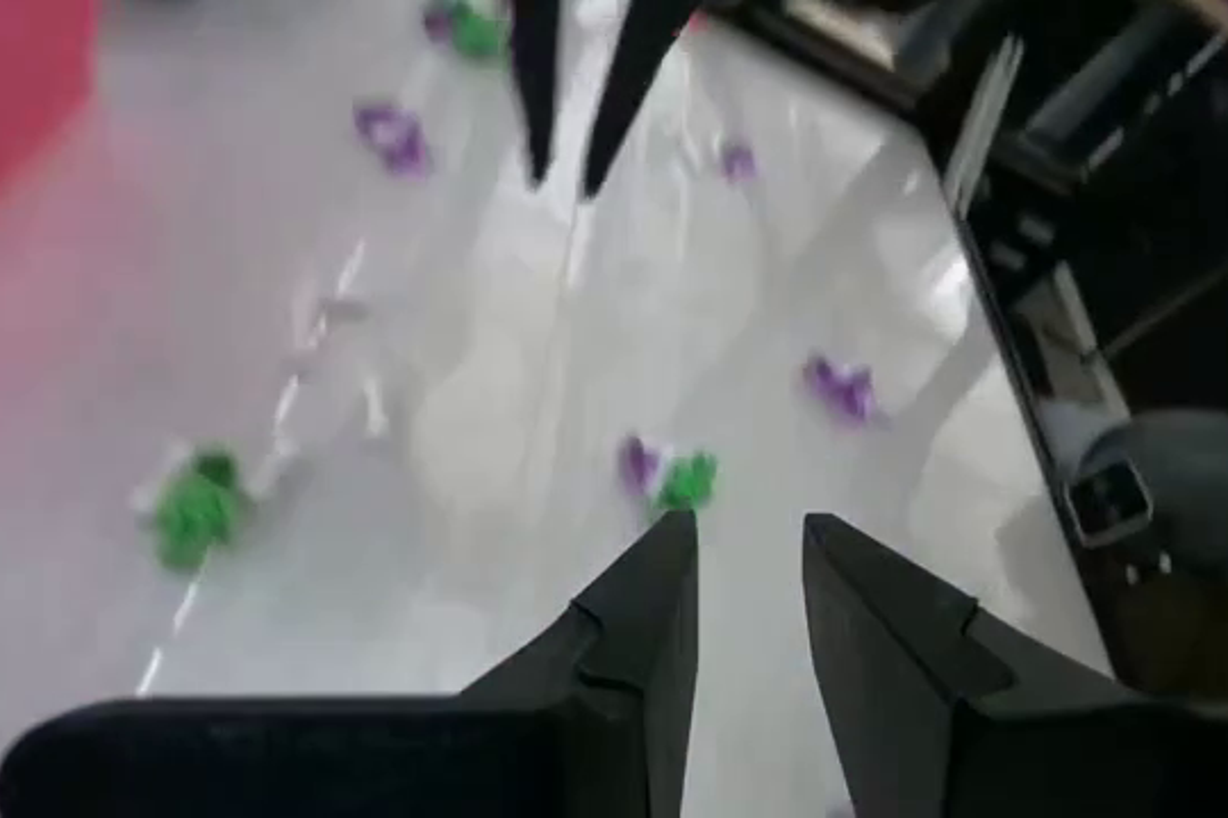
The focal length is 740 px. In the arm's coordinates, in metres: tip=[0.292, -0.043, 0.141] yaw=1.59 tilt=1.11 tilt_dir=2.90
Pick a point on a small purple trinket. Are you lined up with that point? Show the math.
Small purple trinket: pixel (390, 128)
Going straight down, the gripper lands at: (481, 777)
Error right in the image: about -0.095 m
Error up in the image: about 0.270 m
Image right, in the arm's axes = (cos(yaw), sin(yaw)) = (cos(1.59), sin(1.59)) = (-0.019, 1.000)
Image up, in the arm's axes = (-sin(yaw), cos(yaw)) = (-1.000, -0.019)
Move = error right * image right + error up * image up = -0.095 * (-0.019, 1.000) + 0.270 * (-1.000, -0.019) = (-0.268, -0.100) m
New position = tip + move = (0.292, -0.043) + (-0.268, -0.100) = (0.024, -0.143) m
Distance to move = sqrt((-0.268)^2 + (-0.100)^2) = 0.286 m
Lined up (within 0.02 m)? 0.286 >= 0.02, so no
